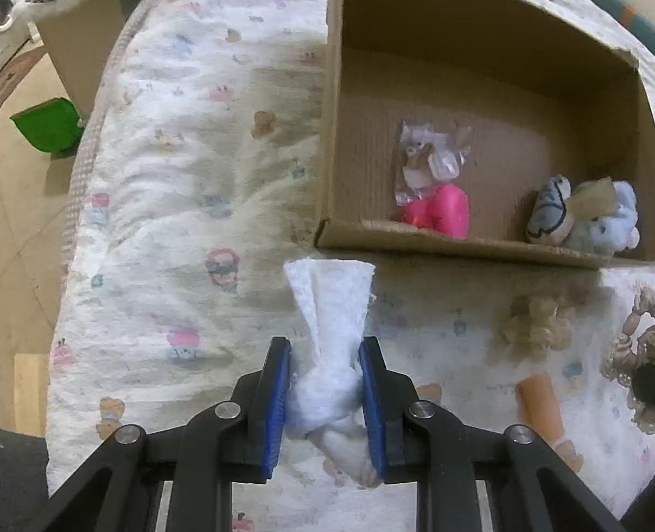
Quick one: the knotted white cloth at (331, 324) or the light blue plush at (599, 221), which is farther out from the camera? light blue plush
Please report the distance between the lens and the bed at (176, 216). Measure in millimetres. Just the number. 210
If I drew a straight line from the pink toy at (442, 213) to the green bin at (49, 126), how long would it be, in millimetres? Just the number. 1098
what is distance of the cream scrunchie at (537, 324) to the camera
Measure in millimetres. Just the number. 175
